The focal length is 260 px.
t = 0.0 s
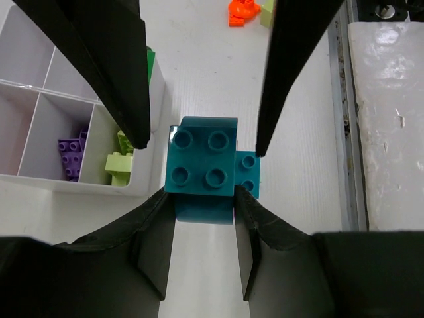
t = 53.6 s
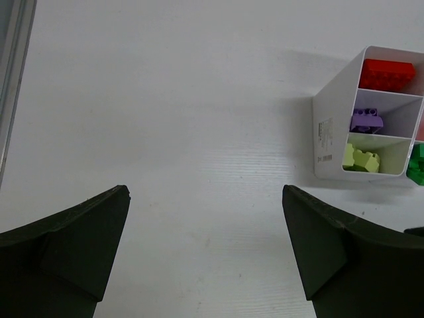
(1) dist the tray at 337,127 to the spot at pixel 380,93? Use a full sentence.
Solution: The estimated distance from the spot at pixel 380,93 to the tray at 337,127 is 63 mm.
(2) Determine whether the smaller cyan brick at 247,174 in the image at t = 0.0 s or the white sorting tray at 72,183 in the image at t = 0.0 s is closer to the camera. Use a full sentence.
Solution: Depth-wise, of the smaller cyan brick at 247,174 in the image at t = 0.0 s and the white sorting tray at 72,183 in the image at t = 0.0 s, the nearer is the smaller cyan brick.
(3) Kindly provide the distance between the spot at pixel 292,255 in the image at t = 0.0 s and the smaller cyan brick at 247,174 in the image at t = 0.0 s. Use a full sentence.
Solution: The spot at pixel 292,255 in the image at t = 0.0 s and the smaller cyan brick at 247,174 in the image at t = 0.0 s are 128 mm apart.
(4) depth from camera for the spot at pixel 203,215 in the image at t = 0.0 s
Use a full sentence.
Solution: Along the camera's viewing axis, the spot at pixel 203,215 in the image at t = 0.0 s is 141 mm out.
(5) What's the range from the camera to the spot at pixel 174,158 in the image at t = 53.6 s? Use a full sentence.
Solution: The spot at pixel 174,158 in the image at t = 53.6 s has a depth from the camera of 383 mm.
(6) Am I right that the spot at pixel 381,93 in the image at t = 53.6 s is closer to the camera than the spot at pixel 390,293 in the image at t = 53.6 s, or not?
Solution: no
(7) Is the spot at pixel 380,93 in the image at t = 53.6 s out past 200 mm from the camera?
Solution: yes
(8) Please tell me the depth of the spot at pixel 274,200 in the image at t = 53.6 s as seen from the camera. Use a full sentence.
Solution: The spot at pixel 274,200 in the image at t = 53.6 s has a depth from the camera of 392 mm.
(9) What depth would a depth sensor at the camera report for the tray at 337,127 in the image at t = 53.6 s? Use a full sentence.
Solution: Along the camera's viewing axis, the tray at 337,127 in the image at t = 53.6 s is 353 mm out.
